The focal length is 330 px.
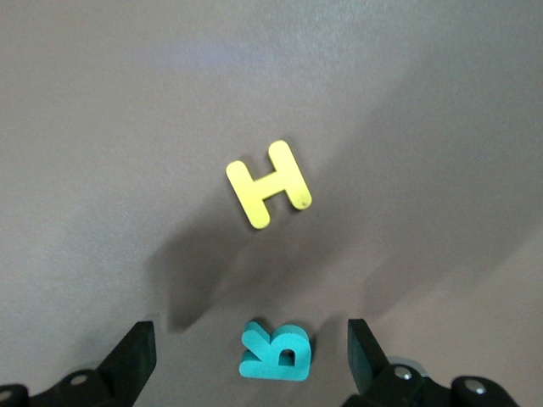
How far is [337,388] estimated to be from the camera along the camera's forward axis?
0.566 feet

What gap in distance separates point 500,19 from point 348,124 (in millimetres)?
79

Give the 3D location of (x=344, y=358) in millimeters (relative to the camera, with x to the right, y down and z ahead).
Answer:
(37, 80, 169)

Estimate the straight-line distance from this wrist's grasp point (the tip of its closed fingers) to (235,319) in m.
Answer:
0.008

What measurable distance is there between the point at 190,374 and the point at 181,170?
0.345 feet

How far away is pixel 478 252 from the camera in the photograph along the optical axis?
16.0 cm

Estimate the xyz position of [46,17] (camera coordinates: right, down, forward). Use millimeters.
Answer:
(-96, -80, 138)

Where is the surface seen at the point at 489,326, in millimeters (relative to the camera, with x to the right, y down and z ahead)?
(112, 63, 167)

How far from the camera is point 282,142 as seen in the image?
0.464 ft

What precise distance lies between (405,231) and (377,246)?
0.01 meters

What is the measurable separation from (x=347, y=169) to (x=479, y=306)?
9.9 centimetres

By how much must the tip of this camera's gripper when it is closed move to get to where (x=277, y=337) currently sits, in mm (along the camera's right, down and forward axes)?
(13, 5, -5)

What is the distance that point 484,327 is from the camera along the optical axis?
0.17 meters

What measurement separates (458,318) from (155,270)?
0.505 feet

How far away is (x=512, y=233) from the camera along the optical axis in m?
0.16

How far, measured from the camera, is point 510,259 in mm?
161

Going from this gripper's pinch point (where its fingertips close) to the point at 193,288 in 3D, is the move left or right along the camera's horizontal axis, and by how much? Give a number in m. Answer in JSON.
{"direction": "left", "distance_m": 0.028}

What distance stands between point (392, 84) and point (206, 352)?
0.16m

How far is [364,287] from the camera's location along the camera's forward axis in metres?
0.16

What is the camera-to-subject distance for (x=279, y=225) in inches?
6.14

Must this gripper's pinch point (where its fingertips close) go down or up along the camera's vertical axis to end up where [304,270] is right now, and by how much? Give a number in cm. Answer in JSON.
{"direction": "up", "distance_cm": 2.8}

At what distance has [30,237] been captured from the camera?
0.15 metres
